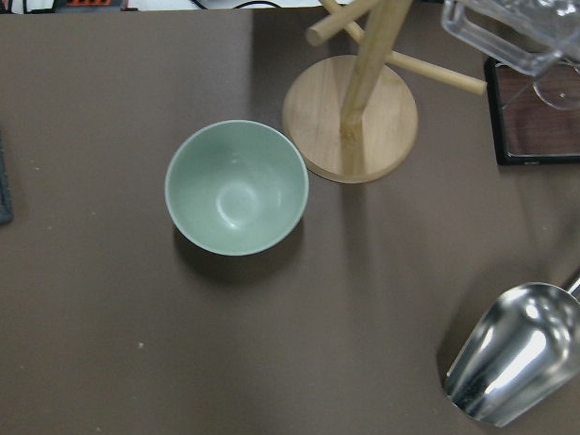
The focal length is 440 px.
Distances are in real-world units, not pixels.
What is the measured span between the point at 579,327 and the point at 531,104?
24.8cm

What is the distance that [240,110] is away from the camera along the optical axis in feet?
1.603

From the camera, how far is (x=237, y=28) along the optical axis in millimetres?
511

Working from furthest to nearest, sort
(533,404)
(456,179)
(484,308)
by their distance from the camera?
(456,179)
(484,308)
(533,404)

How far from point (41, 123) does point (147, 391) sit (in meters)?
0.309

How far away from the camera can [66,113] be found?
48.3 cm

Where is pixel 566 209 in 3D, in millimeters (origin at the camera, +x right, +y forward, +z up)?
(301, 472, 9)

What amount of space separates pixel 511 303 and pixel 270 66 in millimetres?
358

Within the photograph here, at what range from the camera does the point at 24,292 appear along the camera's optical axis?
440mm

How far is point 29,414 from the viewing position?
415 millimetres

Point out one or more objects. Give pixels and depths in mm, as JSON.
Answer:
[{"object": "wooden stand", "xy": [349, 120], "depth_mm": 463}, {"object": "metal scoop", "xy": [519, 351], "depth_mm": 413}]

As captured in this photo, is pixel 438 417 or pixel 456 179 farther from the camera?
pixel 456 179

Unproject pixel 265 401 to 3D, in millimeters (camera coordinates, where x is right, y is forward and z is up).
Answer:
(-24, 423, -178)

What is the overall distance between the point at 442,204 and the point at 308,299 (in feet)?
0.583

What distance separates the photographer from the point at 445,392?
42.6 cm

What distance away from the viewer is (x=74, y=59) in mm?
497

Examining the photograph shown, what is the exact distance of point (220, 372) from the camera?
428mm

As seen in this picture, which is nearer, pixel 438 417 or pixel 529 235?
pixel 438 417
